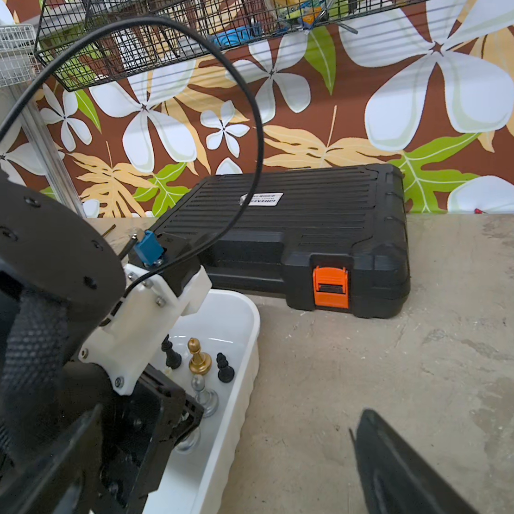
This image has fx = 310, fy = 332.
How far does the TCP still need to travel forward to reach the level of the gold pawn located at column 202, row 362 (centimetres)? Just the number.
18.6
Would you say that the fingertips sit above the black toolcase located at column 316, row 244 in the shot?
no
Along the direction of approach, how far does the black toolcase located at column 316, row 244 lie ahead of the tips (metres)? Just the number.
0.256
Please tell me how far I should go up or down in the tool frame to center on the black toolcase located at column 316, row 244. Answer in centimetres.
down: 6.4
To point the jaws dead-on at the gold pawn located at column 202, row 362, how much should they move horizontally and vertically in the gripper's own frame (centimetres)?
left: 2.8 / down: 16.0
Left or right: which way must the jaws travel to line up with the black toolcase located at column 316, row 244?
right
